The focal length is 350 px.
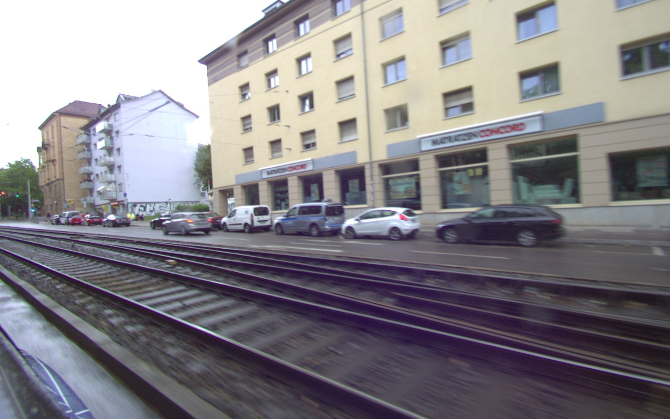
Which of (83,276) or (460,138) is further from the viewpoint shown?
(460,138)

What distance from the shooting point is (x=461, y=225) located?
13.5 metres

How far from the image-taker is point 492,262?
852 centimetres

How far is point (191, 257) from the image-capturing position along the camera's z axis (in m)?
10.6

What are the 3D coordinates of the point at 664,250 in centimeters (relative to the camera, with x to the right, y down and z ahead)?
(972, 120, 1010)

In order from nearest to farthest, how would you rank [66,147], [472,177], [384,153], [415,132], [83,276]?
1. [83,276]
2. [415,132]
3. [384,153]
4. [472,177]
5. [66,147]

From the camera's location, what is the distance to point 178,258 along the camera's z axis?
32.6ft

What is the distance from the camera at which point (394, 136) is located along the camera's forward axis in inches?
826

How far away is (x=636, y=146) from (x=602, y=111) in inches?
72.8

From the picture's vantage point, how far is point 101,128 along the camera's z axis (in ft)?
180

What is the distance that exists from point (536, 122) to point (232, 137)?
81.2ft

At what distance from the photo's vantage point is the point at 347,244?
13.6 meters

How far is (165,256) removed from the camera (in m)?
10.7

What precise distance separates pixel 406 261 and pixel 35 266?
10605 millimetres

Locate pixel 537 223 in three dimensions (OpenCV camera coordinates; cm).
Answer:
(710, 50, 1192)

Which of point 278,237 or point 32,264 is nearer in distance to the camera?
point 32,264

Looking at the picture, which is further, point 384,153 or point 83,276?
point 384,153

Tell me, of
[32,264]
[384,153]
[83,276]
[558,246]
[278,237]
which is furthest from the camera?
[384,153]

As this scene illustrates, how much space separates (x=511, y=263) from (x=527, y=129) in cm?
1058

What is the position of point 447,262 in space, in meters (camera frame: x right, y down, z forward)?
(2.66, 1.18, 7.84)

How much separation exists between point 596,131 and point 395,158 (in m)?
9.63

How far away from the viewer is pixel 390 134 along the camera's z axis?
21224mm

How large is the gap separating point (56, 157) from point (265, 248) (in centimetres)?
7391
